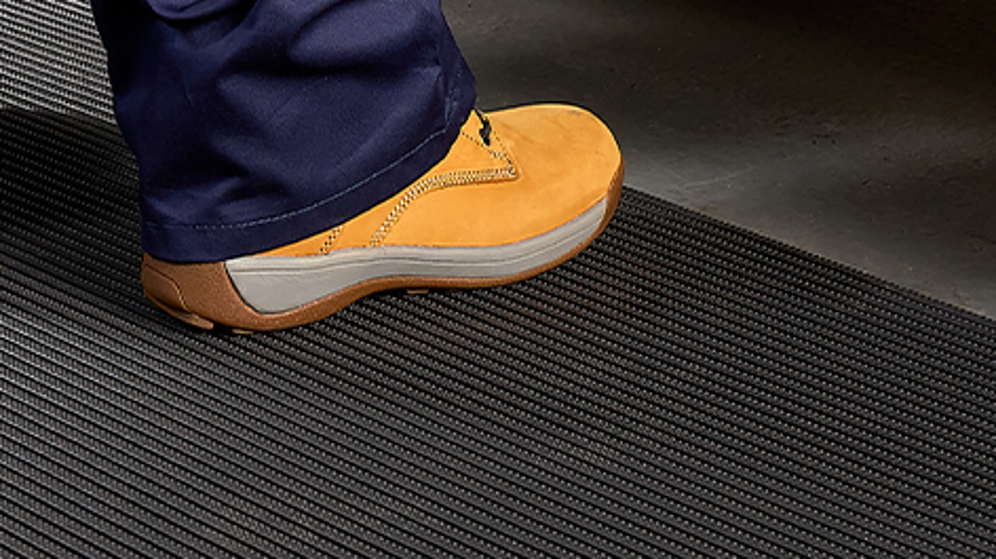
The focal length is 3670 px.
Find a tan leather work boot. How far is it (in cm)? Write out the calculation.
Position in the image: (423, 226)
Edges: (174, 315), (617, 159)
Apparent span = sqrt((617 - 174)**2 + (315 - 159)**2) = 470 px
True span ~ 28.4 cm
Depth = focal length * true span / apparent span = 3670 * 28.4 / 470 = 221.8 cm
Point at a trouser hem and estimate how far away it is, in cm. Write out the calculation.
Position in the image: (313, 214)
Edges: (157, 260), (473, 108)
Apparent span = sqrt((473 - 157)**2 + (260 - 108)**2) = 351 px
True span ~ 20.7 cm
Depth = focal length * true span / apparent span = 3670 * 20.7 / 351 = 216.4 cm
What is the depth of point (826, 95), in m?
2.636
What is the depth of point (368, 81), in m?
2.141
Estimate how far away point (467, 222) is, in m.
2.218
